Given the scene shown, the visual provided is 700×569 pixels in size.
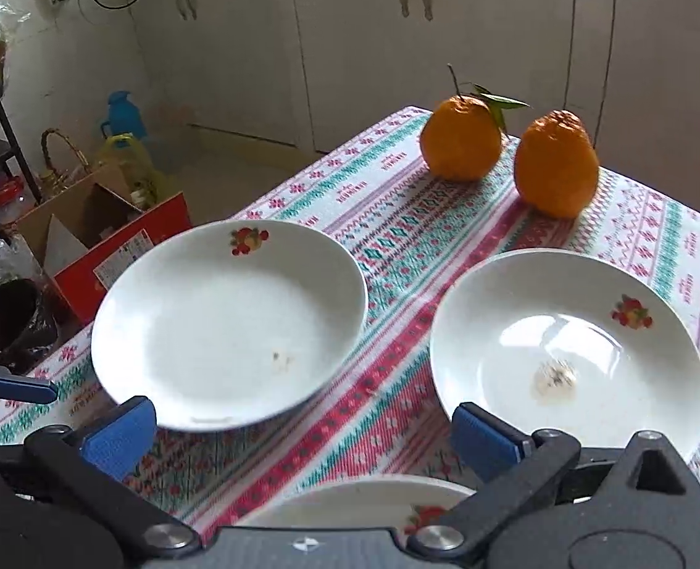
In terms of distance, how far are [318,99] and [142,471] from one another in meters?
1.257

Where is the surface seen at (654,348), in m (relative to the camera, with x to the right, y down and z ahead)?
(0.205, 0.041, 0.257)

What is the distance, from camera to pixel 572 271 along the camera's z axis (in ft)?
0.977

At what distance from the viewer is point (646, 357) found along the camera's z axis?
25.9 cm

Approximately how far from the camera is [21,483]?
0.225ft

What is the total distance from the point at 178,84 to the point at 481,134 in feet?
5.175

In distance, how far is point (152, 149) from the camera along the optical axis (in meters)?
1.602

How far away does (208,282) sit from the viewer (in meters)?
0.322

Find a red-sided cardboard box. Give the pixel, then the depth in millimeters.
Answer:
(118,238), 769 millimeters

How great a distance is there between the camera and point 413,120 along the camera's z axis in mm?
526

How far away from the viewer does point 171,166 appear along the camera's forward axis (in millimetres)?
1650

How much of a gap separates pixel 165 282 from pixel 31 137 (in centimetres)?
153.0

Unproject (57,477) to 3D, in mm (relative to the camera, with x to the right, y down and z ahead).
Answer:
(-50, 34, 63)

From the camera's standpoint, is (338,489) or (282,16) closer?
(338,489)

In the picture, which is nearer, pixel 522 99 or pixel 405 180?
pixel 405 180

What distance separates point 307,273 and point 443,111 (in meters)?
0.204

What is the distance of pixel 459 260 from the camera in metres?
0.350

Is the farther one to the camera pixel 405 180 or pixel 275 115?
pixel 275 115
